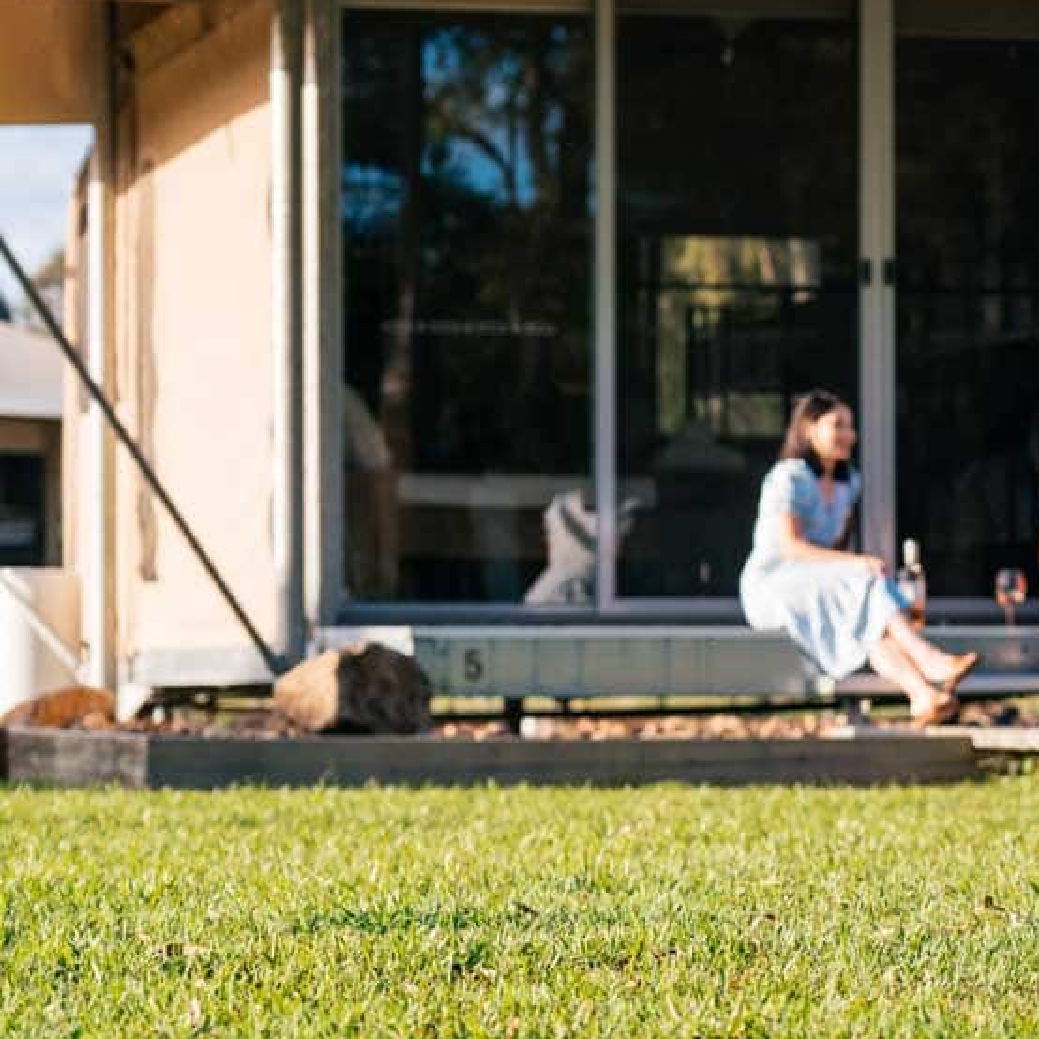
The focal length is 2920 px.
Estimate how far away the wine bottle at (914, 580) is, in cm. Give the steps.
Opposite edges: (905, 538), (919, 623)
Real size ≈ 37.4 cm
Size in the image = √((919 − 905)² + (623 − 538)²) = 86 px
Depth = focal length × real size ÷ size in the image = 2920 × 37.4 ÷ 86 = 1269.9 cm
